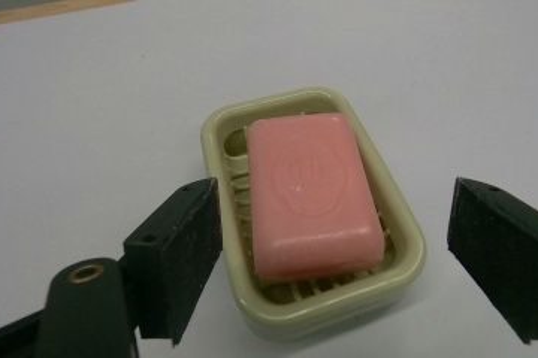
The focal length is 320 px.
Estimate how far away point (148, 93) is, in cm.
23.4
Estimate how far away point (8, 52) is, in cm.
26.1
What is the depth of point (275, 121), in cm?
16.2
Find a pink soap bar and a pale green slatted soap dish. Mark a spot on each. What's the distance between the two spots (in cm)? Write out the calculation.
Pink soap bar: at (317, 228), depth ≈ 12.9 cm
Pale green slatted soap dish: at (290, 309), depth ≈ 12.2 cm
Gap in the image plane ≈ 3.1 cm
Depth gap = 12.9 - 12.2 = 0.7 cm
Straight-line distance = √(gap in the image plane² + depth gap²) = √(3.1² + 0.7²) = 3.2 cm
